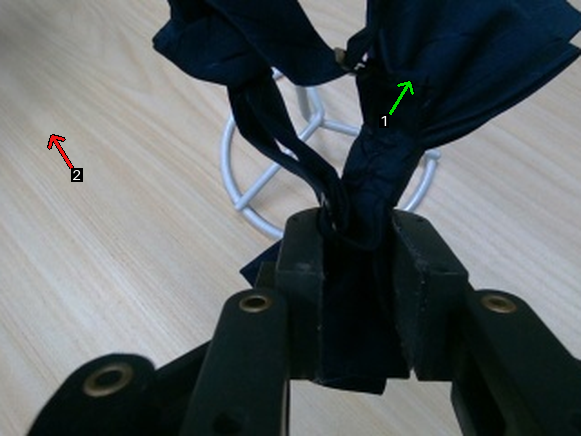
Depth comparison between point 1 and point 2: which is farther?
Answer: Point 2.
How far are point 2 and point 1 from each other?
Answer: Approximately 0.286 metres.
